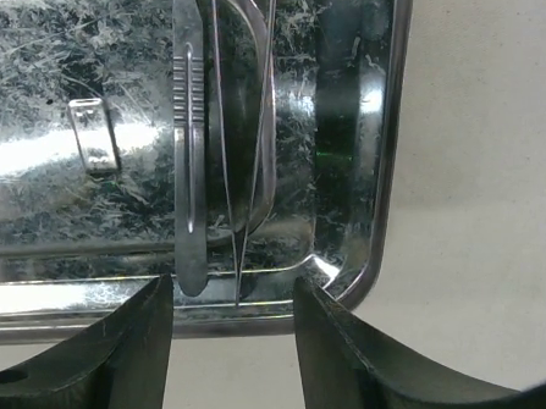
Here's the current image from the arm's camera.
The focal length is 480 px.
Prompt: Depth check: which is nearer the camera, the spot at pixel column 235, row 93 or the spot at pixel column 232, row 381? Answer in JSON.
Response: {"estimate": "spot at pixel column 235, row 93"}

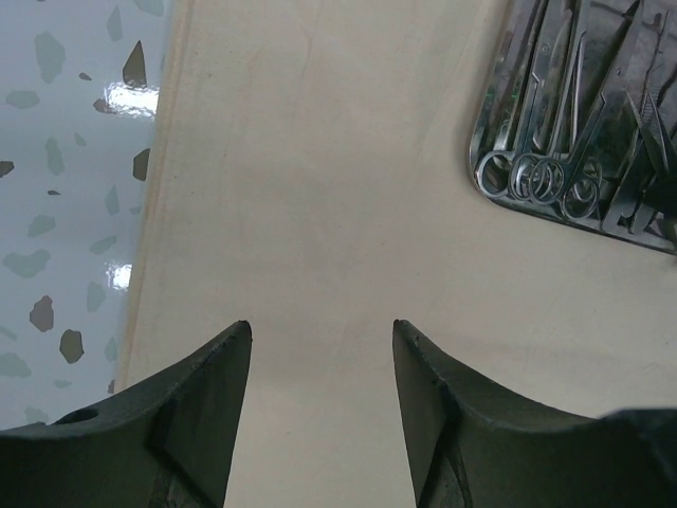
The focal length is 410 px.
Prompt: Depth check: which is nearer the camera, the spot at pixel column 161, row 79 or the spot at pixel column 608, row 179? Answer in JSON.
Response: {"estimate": "spot at pixel column 161, row 79"}

